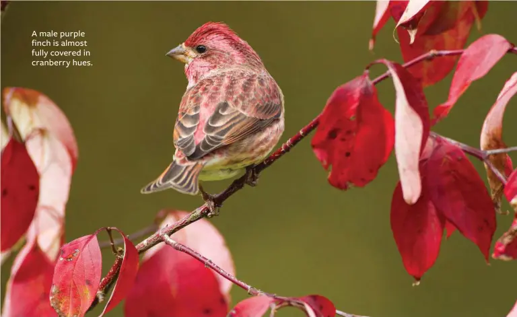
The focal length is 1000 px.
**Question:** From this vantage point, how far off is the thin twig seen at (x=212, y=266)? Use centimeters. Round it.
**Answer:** 55

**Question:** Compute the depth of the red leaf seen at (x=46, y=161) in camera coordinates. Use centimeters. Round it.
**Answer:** 64

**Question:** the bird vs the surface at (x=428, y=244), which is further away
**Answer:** bird

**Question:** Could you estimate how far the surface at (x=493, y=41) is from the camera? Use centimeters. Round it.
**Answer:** 53

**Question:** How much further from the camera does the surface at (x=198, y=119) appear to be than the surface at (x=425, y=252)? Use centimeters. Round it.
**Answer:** 15

